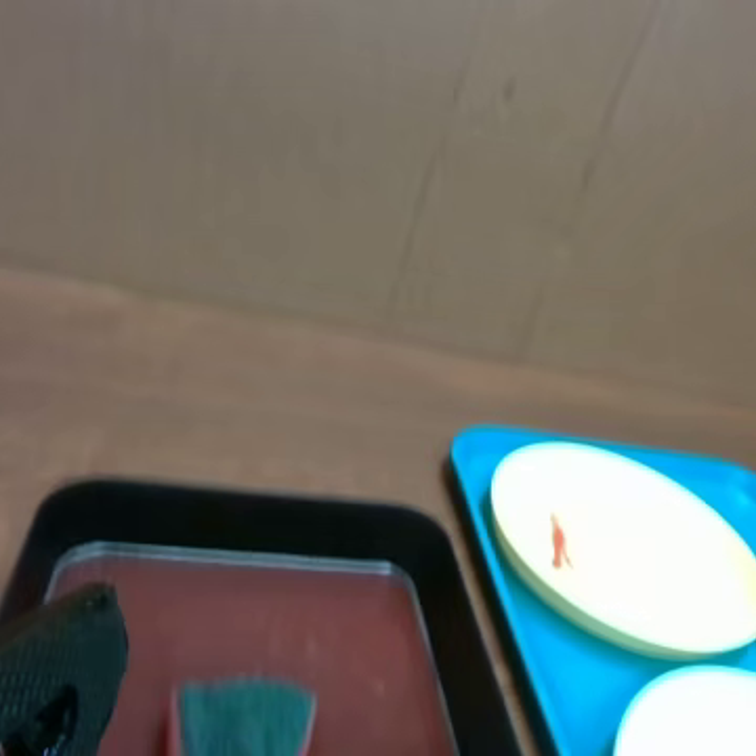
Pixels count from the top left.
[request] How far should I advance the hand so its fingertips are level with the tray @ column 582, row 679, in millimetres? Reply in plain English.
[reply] The along-axis distance from the fingertips to the tray @ column 582, row 679 works out to 172 mm.
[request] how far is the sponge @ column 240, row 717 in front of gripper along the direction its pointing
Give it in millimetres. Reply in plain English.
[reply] The sponge @ column 240, row 717 lies ahead of the gripper tips, along the gripper axis, by 94 mm.
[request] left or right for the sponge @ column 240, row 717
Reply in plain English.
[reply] To grasp the sponge @ column 240, row 717, the jaws have to slide left.
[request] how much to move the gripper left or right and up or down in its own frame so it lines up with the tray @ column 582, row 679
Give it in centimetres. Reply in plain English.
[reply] The in-plane displacement from the gripper axis to the tray @ column 582, row 679 amounts to 6.4 cm to the right and 21.6 cm down.
